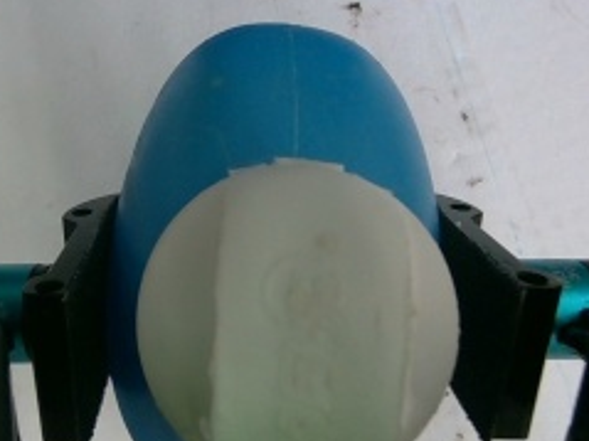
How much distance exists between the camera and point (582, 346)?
3.33 inches

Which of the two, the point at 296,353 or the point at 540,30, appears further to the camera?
the point at 540,30

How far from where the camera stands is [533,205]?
277 millimetres

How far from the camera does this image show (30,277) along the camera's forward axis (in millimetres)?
78

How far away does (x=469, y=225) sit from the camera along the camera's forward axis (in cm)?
9.9

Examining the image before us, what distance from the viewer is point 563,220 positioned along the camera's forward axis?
0.279m

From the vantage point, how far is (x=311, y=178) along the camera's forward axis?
64mm

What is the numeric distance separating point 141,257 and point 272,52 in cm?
4.0

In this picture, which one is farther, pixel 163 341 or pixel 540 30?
pixel 540 30

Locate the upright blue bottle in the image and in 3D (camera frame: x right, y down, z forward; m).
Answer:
(279, 136), at (-0.002, -0.013, 0.080)

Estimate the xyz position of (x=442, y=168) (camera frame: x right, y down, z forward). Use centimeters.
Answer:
(6.9, -2.5, 27.1)

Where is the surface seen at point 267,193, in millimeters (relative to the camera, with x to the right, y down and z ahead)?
(-3, -3, 63)

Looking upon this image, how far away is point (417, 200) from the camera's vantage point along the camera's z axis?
0.090 metres

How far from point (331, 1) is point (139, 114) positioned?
111 mm

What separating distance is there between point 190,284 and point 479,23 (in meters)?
0.263

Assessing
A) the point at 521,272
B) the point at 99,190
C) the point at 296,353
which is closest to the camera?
the point at 296,353

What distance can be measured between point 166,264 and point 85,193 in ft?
0.659

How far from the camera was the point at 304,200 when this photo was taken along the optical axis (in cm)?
6.2
